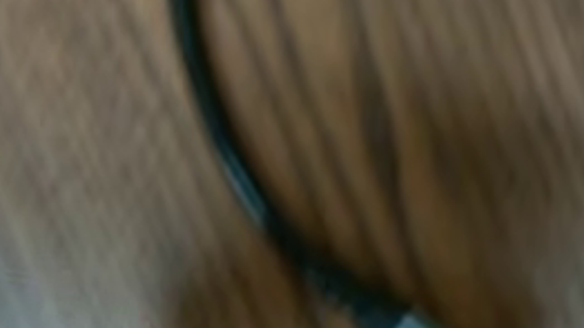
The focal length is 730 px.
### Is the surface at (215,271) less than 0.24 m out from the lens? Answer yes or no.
yes

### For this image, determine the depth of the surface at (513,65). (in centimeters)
The surface at (513,65) is at a depth of 12.7 cm.

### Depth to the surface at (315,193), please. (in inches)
Relative to the camera, the surface at (315,193) sits at a depth of 5.1 in.

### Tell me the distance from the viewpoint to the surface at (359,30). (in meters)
From where the picture was taken, the surface at (359,30) is about 0.129 m away.

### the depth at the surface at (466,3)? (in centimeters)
Looking through the camera, the surface at (466,3) is about 12.8 cm away.

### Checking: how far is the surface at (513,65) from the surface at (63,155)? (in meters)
The Euclidean distance from the surface at (513,65) to the surface at (63,155) measures 0.081 m.

